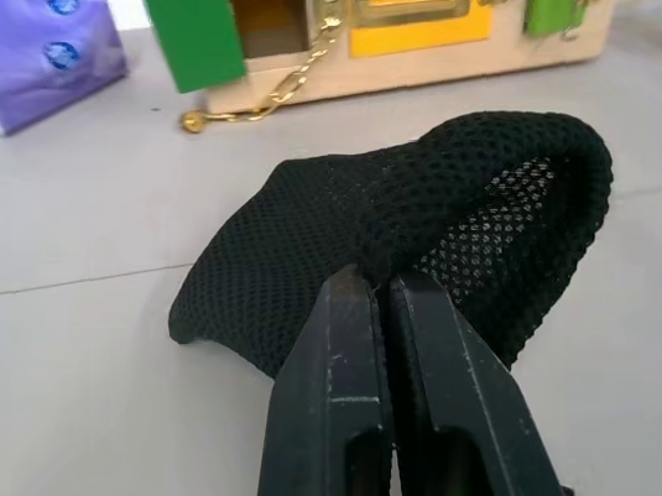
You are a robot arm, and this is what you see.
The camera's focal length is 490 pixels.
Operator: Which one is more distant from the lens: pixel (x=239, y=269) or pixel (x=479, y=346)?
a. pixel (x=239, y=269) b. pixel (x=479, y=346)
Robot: a.
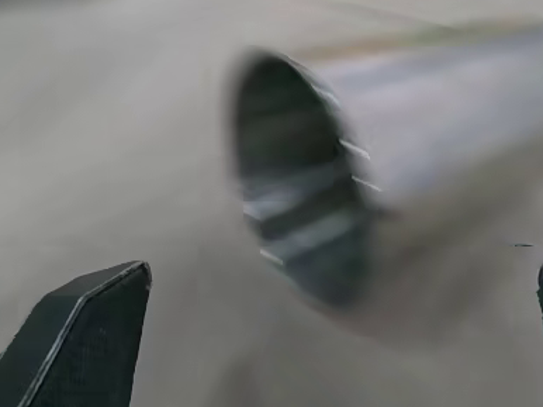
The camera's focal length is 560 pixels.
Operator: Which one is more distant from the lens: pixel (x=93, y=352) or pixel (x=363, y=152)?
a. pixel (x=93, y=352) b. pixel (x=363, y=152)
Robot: b.
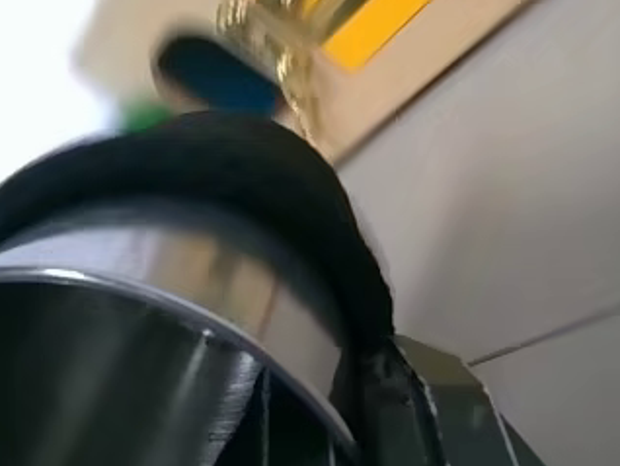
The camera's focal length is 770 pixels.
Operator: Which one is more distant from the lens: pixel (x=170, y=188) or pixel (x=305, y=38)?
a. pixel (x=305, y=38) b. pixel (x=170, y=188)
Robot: a.
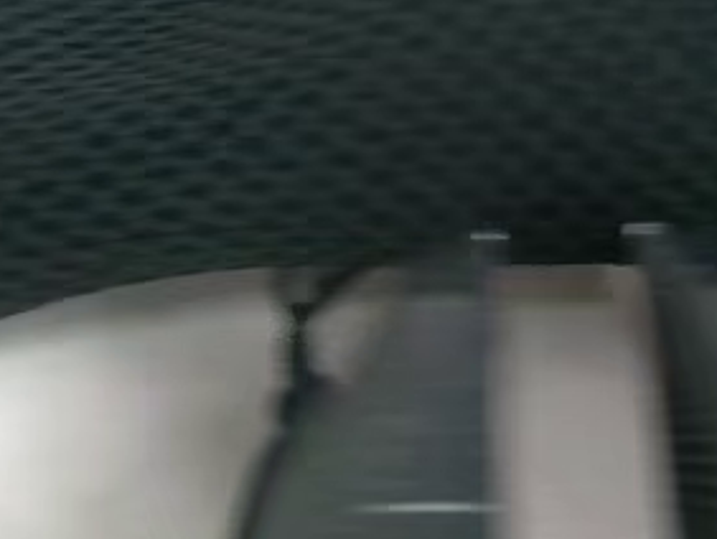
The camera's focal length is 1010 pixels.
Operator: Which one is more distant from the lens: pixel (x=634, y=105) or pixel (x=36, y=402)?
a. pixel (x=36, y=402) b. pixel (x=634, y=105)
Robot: a.
